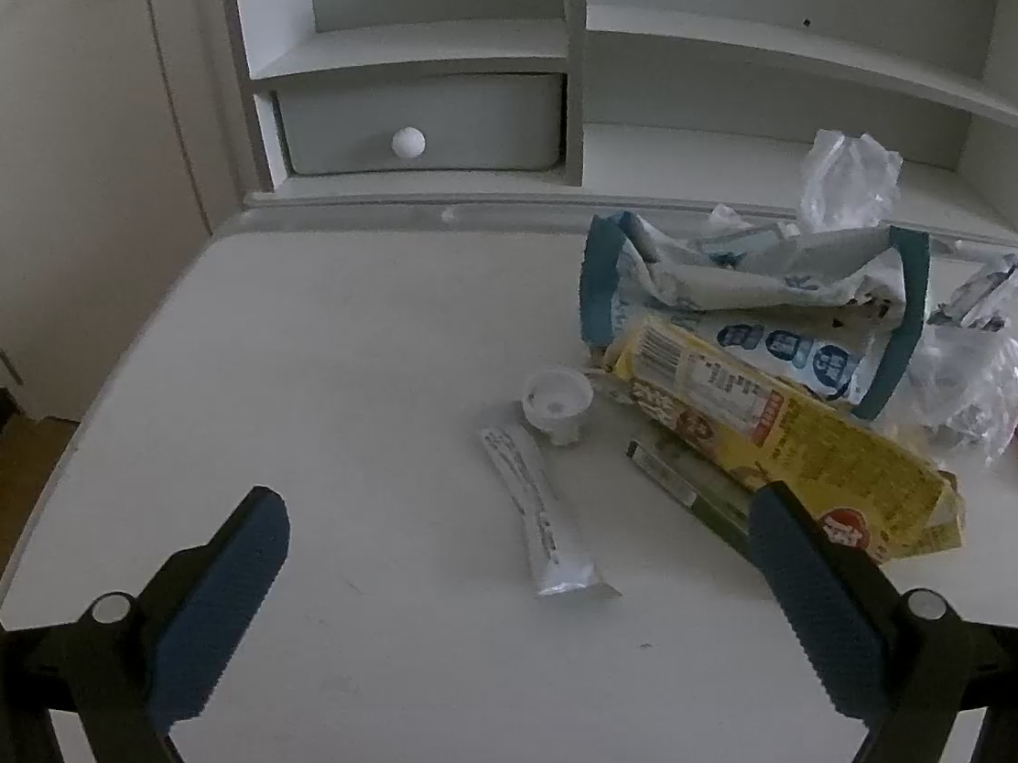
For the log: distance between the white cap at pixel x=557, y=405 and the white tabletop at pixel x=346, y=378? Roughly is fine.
4 inches
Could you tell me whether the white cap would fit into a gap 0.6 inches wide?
Nope
